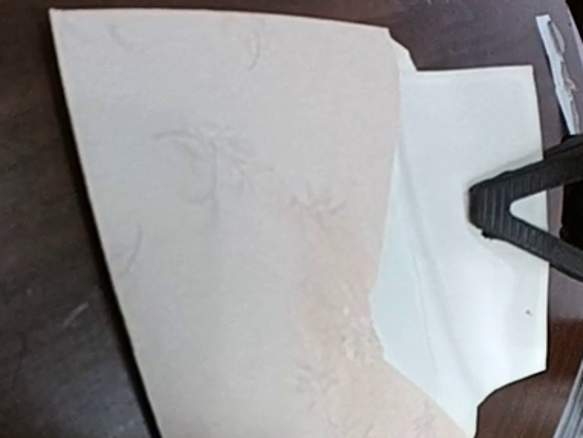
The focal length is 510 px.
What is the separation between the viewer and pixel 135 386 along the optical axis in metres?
0.09

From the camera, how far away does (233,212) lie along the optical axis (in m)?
0.10

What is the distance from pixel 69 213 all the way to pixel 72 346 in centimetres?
2.2

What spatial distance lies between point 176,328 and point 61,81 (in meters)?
0.05

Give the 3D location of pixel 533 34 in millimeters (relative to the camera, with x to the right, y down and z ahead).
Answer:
(180, -140, 342)

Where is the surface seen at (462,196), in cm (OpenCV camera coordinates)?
(6.4, -0.9, 18.5)

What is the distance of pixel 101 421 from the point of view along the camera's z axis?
0.259 feet

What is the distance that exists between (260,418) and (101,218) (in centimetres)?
5.5

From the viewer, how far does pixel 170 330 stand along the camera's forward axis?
0.299 feet

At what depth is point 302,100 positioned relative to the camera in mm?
126

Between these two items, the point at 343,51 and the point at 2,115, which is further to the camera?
the point at 343,51

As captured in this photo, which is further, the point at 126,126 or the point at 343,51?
the point at 343,51

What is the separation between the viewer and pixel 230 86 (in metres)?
0.11

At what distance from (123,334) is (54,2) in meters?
0.06

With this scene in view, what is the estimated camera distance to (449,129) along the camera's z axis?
0.600 feet

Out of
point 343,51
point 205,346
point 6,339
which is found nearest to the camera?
point 6,339

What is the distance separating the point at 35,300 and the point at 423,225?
12.3 cm

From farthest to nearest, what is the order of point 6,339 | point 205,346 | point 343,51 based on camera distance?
point 343,51, point 205,346, point 6,339

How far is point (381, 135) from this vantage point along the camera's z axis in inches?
5.96

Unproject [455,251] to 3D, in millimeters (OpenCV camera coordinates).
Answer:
(59, 11, 178)

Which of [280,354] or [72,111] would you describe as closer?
[72,111]

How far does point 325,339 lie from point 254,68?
66mm

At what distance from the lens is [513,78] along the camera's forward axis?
0.19m
